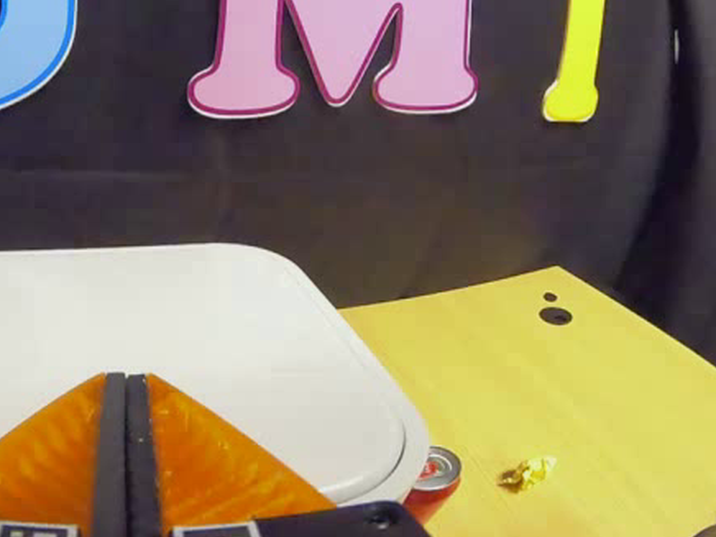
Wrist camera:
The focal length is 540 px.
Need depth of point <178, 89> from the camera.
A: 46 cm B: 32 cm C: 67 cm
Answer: A
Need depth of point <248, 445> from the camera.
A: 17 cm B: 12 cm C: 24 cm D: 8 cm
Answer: B
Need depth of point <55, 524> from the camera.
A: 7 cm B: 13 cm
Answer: A
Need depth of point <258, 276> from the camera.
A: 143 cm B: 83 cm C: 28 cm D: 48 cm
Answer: C
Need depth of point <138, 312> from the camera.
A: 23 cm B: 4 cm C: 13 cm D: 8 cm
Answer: A
